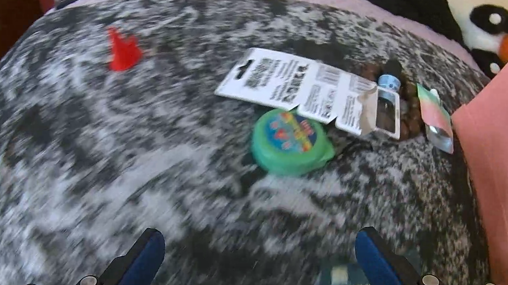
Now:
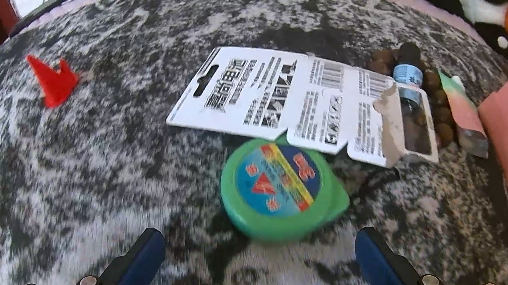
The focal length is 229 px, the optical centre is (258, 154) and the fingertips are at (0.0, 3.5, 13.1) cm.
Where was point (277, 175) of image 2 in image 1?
[290, 130]
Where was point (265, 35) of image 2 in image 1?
[287, 43]
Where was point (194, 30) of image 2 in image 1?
[234, 32]
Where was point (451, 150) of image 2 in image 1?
[419, 141]
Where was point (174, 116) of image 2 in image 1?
[220, 90]
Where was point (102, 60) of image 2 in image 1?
[162, 42]
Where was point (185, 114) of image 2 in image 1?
[229, 89]
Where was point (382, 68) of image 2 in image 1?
[369, 75]
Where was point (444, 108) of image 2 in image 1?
[416, 110]
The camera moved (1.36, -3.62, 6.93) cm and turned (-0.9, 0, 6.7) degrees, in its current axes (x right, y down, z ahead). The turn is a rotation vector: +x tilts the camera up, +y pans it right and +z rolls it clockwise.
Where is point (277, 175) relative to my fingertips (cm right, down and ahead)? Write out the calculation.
Same point in image 1: (290, 130)
Lens distortion: small
With the camera's turn undone = (290, 130) rotated by (0.9, 0, -6.7) degrees = (287, 123)
Disparity in y = 123 - 175 = -52 px
Pixels from centre = 123 - 154 = -31 px
Depth = (focal length * move down - pixels from centre * move ahead) / disparity = (229 * (-3.62) - (-31) * 6.93) / (-52) = (-828.98 - (-214.83)) / (-52) = -614.15 / (-52) = 11.8 cm
Right of the camera = (x - centre x) * depth / focal length = (277 - 258) * 11.8 / 229 = 1.0 cm
Down from the camera = (y - centre y) * depth / focal length = (175 - 154) * 11.8 / 229 = 1.1 cm
From the fingertips = (right, down, depth) - fingertips = (1.0, 1.1, 11.8) - (0.0, 3.5, 13.1) = (1.0, -2.4, -1.3) cm
Would the fingertips close on that exact spot? no
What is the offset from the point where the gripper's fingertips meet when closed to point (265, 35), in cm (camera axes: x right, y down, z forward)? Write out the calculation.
Same point in image 1: (287, 43)
Lens distortion: too large to triangulate
Depth ~ 19.7 cm
Right of the camera ~ 0.6 cm
Down from the camera ~ -11.3 cm
From the fingertips = (right, down, depth) - fingertips = (0.6, -11.3, 19.7) - (0.0, 3.5, 13.1) = (0.6, -14.8, 6.6) cm
Would the fingertips close on that exact spot? no
